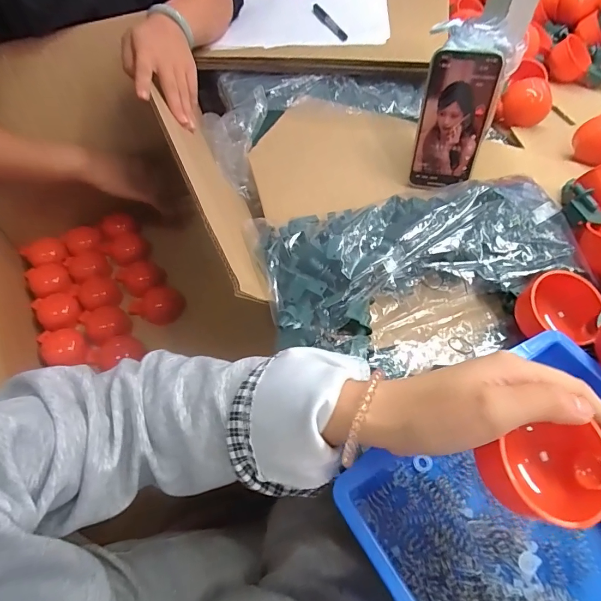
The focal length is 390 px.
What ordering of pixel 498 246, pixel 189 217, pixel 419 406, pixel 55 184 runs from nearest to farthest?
pixel 419 406
pixel 498 246
pixel 55 184
pixel 189 217

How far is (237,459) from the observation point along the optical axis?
25.9 centimetres

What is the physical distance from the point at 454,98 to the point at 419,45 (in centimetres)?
27.5

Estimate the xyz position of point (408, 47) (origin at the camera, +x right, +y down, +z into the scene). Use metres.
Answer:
(0.174, -0.409, 0.635)

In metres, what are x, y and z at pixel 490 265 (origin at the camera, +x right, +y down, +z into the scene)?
(0.170, -0.031, 0.352)

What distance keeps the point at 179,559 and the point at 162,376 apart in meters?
0.279

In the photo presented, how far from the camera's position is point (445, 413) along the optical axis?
199 millimetres

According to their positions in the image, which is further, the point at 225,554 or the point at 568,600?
the point at 225,554

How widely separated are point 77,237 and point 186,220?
195mm

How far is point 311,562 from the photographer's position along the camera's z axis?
0.338m

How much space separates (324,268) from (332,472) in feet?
0.616

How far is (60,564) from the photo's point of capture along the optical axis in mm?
262

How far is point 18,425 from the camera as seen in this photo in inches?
8.84

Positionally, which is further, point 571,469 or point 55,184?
point 55,184

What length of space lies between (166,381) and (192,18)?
0.673m

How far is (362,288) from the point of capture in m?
0.366

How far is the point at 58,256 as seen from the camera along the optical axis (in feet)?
2.239

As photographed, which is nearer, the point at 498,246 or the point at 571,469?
the point at 571,469

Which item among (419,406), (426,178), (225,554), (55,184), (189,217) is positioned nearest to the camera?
(419,406)

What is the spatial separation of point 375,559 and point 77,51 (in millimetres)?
792

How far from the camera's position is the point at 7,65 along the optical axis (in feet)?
1.936

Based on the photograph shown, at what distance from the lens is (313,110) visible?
0.590 m

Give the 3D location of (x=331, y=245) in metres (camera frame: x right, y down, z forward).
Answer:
(0.029, -0.052, 0.375)
